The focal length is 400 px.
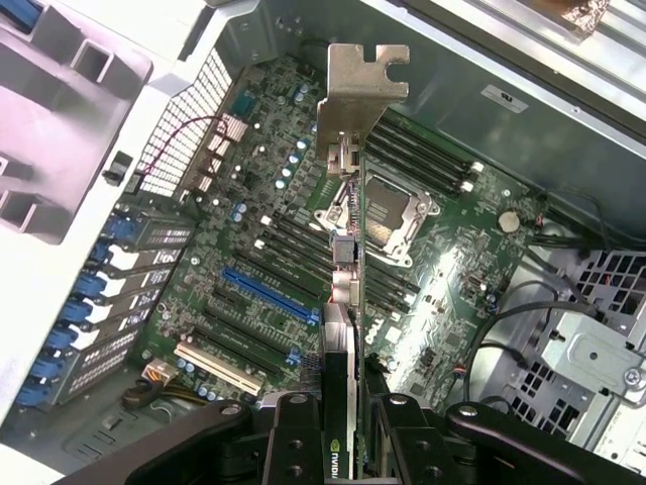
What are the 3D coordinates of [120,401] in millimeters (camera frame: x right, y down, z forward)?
(-163, 125, 318)

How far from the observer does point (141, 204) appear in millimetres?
278

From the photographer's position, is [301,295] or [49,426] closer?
[49,426]

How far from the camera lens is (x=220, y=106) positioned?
33.5 centimetres

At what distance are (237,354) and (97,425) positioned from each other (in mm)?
125

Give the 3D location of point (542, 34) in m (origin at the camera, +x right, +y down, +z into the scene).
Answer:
(0.222, -0.214, 0.396)

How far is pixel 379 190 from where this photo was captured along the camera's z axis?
370 millimetres

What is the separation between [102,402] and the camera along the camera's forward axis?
0.306 meters

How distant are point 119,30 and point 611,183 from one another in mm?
455

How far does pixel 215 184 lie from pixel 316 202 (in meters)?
0.094

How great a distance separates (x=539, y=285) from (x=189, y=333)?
33.7 centimetres

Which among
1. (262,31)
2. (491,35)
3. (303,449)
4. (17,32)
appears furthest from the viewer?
(17,32)

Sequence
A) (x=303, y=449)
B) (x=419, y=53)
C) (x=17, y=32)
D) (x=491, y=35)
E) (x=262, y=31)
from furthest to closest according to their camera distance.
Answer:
(x=17, y=32) > (x=262, y=31) > (x=419, y=53) > (x=491, y=35) > (x=303, y=449)

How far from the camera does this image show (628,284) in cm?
32.3

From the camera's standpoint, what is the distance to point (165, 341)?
0.373 meters

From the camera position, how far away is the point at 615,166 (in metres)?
0.257

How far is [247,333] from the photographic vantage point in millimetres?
373

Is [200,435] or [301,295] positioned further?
[301,295]

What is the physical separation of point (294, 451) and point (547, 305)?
330 millimetres

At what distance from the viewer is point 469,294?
1.225 feet

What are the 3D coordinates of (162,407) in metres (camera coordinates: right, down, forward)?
(-0.136, 0.136, 0.335)

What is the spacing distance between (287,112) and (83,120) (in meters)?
0.204

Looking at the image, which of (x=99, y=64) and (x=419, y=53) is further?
(x=99, y=64)
